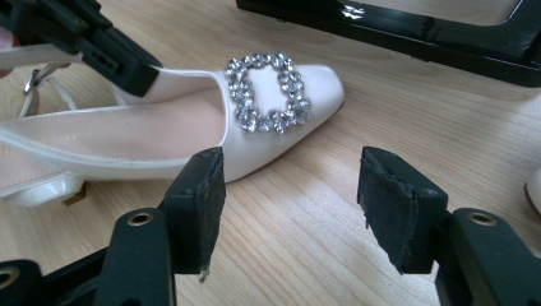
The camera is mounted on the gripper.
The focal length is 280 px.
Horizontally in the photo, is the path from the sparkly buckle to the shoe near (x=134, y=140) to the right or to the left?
left
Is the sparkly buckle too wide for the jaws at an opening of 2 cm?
yes
